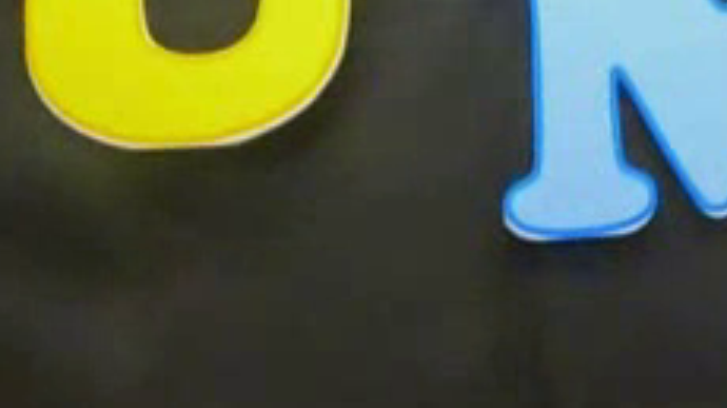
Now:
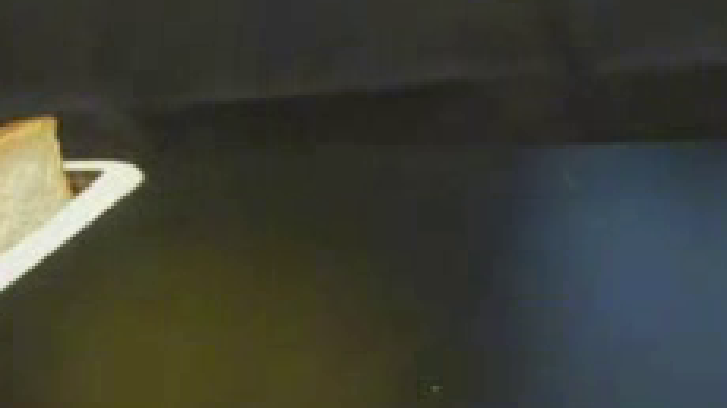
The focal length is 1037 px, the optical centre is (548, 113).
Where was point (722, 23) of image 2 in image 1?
[682, 400]
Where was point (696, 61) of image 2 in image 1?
out of view
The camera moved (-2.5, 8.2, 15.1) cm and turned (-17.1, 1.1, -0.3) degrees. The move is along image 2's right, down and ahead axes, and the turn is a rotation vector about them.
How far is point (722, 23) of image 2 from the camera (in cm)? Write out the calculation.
Same point in image 1: (682, 400)
Lens distortion: too large to triangulate
Depth ≈ 65.4 cm
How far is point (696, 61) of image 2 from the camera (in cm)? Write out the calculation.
Same point in image 1: out of view, so can't triangulate
Depth ≈ 65.8 cm
